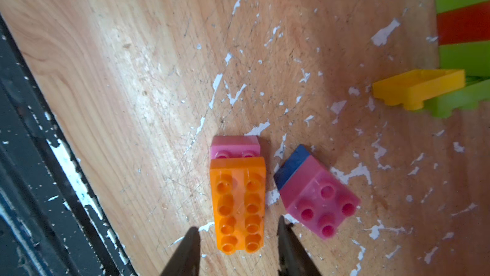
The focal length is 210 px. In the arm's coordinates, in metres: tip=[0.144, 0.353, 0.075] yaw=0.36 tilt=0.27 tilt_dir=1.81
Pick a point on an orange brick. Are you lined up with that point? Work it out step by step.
Orange brick: at (238, 175)
Going straight down, the gripper lands at: (240, 207)
Gap right in the image ≈ -0.001 m
Gap up in the image ≈ 0.017 m
Image right, in the arm's axes = (cos(yaw), sin(yaw)) = (cos(0.36), sin(0.36)) = (0.936, 0.352)
Image up, in the arm's axes = (-sin(yaw), cos(yaw)) = (-0.352, 0.936)
Move = gap right · image right + gap up · image up = -0.001 · (0.936, 0.352) + 0.017 · (-0.352, 0.936) = (-0.007, 0.016) m
Target = tip + move = (0.144, 0.353) + (-0.007, 0.016) = (0.137, 0.369) m
Distance to move = √((-0.007)² + 0.016²) = 0.017 m
Lined up (within 0.02 m)? 0.017 < 0.02, so yes
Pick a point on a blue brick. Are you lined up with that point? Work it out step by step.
Blue brick: at (300, 155)
Going straight down, the gripper lands at: (240, 207)
Gap right in the image ≈ 0.041 m
Gap up in the image ≈ 0.019 m
Image right, in the arm's axes = (cos(yaw), sin(yaw)) = (cos(0.36), sin(0.36)) = (0.936, 0.352)
Image up, in the arm's axes = (-sin(yaw), cos(yaw)) = (-0.352, 0.936)
Move = gap right · image right + gap up · image up = 0.041 · (0.936, 0.352) + 0.019 · (-0.352, 0.936) = (0.032, 0.032) m
Target = tip + move = (0.144, 0.353) + (0.032, 0.032) = (0.176, 0.385) m
Distance to move = √(0.032² + 0.032²) = 0.045 m
Lined up (within 0.02 m)? 0.045 ≥ 0.02, so no
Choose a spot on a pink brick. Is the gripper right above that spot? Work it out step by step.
Pink brick: at (320, 202)
Going straight down, the gripper lands at: (240, 207)
Gap right in the image ≈ 0.046 m
Gap up in the image ≈ 0.002 m
Image right, in the arm's axes = (cos(yaw), sin(yaw)) = (cos(0.36), sin(0.36)) = (0.936, 0.352)
Image up, in the arm's axes = (-sin(yaw), cos(yaw)) = (-0.352, 0.936)
Move = gap right · image right + gap up · image up = 0.046 · (0.936, 0.352) + 0.002 · (-0.352, 0.936) = (0.042, 0.018) m
Target = tip + move = (0.144, 0.353) + (0.042, 0.018) = (0.186, 0.371) m
Distance to move = √(0.042² + 0.018²) = 0.046 m
Lined up (within 0.02 m)? 0.046 ≥ 0.02, so no
